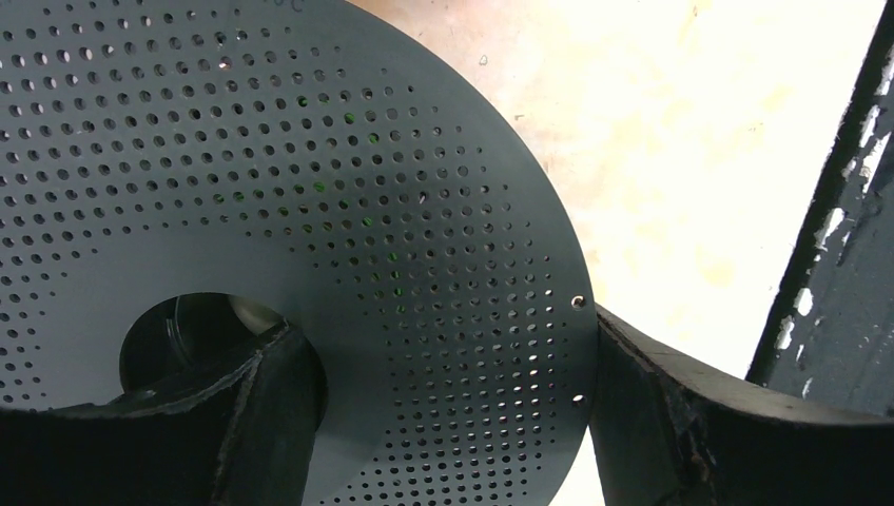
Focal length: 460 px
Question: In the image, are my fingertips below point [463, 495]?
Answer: no

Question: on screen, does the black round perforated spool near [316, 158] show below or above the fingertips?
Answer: above

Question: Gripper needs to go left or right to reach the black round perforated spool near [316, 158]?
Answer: left

